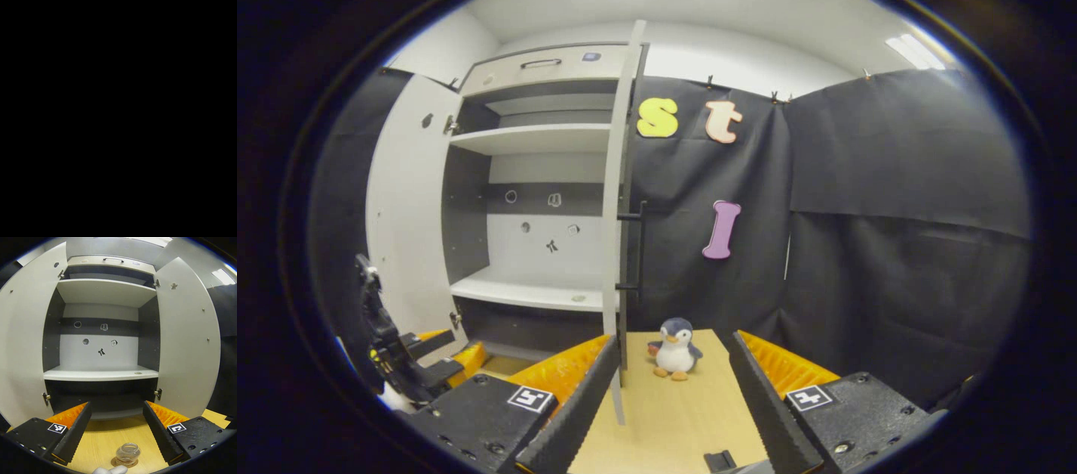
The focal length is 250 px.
camera-to-toy penguin seen at (675, 348) distance	69 cm
3D distance between the spot at (752, 119) and the spot at (797, 336)	129 cm
distance camera to the spot at (642, 107)	94 cm
the spot at (752, 119) range from camera	101 cm
camera proximity the spot at (806, 128) vs the spot at (852, 209)	The spot at (852, 209)
